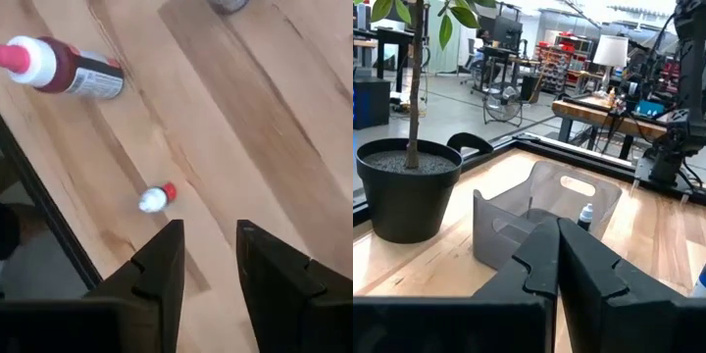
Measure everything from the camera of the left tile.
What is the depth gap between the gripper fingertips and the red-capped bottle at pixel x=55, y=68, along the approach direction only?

Around 4.1in

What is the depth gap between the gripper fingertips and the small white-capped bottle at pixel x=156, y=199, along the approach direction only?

Around 4.7in

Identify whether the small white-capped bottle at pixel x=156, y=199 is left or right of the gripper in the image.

Left

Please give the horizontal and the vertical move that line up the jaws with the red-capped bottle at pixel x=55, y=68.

3.4in left, 2.0in up

